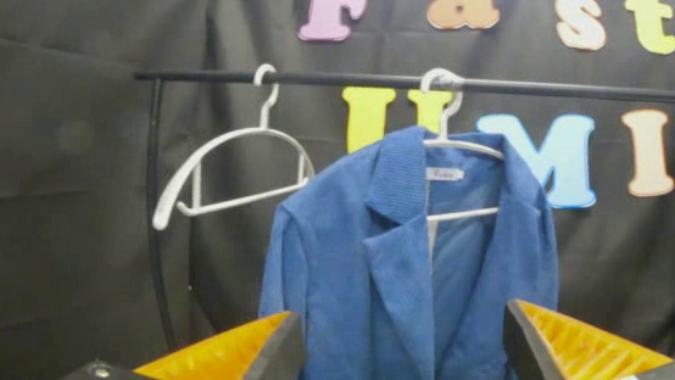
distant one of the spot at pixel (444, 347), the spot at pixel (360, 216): spot at pixel (444, 347)
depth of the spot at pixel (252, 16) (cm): 126.3
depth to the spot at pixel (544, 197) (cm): 50.2
